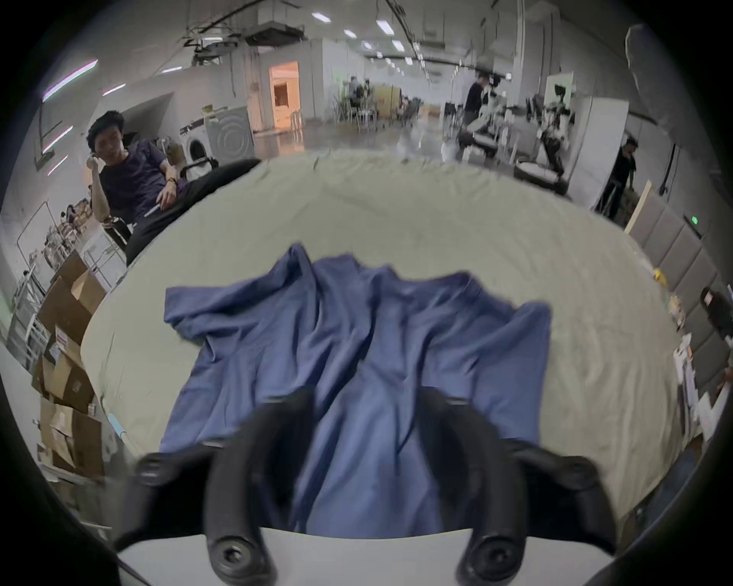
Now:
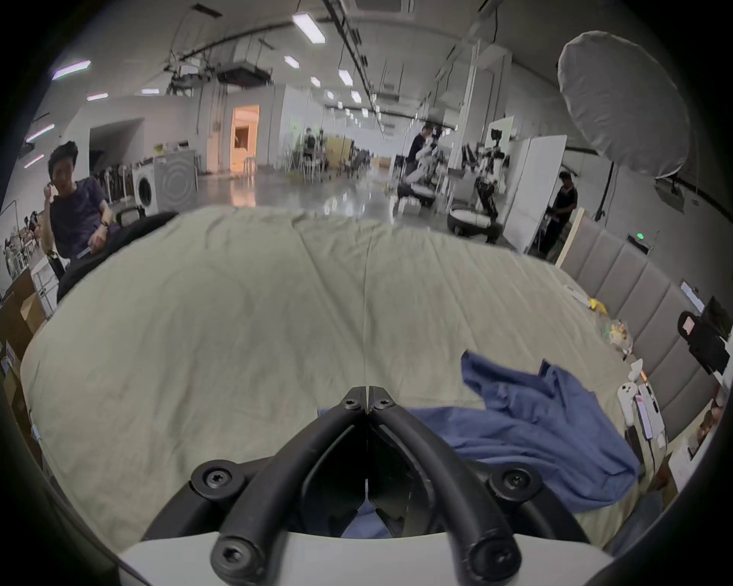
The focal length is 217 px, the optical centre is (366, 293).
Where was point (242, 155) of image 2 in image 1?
[285, 112]
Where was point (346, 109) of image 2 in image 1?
[386, 58]
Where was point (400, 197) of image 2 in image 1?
[462, 146]
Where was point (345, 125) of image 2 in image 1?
[387, 74]
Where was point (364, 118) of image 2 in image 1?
[408, 66]
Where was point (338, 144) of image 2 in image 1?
[387, 93]
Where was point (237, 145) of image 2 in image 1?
[277, 104]
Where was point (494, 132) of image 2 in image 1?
[557, 88]
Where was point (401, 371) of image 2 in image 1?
[558, 299]
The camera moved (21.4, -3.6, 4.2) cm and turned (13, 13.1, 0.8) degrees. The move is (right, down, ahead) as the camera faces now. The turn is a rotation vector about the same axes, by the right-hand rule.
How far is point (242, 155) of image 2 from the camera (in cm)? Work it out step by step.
Match in image 1: (285, 112)
Lens distortion: too large to triangulate
Estimated depth ~ 527.1 cm
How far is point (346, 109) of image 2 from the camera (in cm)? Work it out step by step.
Match in image 1: (386, 58)
Lens distortion: too large to triangulate
Estimated depth ~ 510.1 cm
